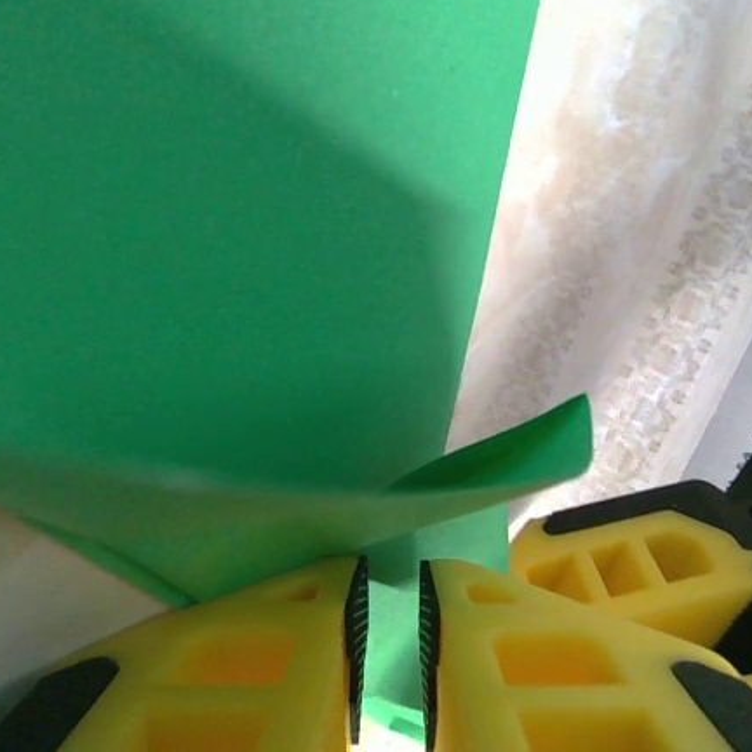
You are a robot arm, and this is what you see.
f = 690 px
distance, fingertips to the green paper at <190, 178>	2.6 in
